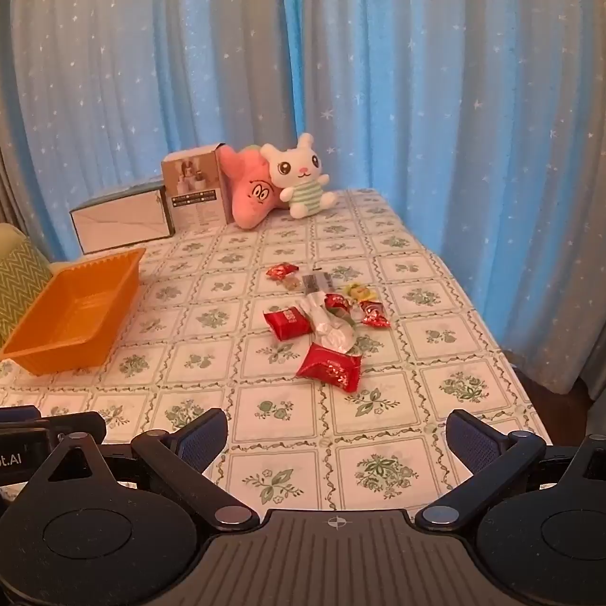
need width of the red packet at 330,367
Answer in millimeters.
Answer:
35
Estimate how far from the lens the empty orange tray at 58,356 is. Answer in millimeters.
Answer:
384
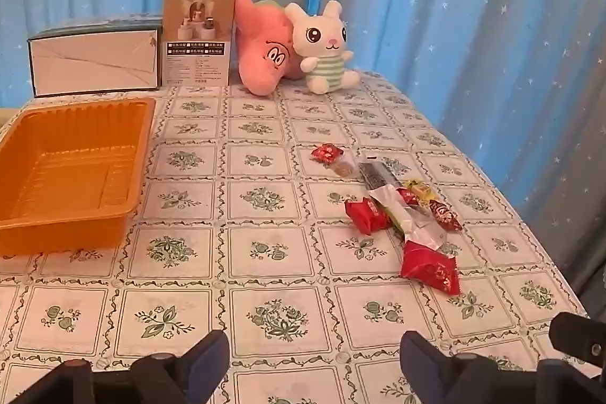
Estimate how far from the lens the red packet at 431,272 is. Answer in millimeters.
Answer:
396
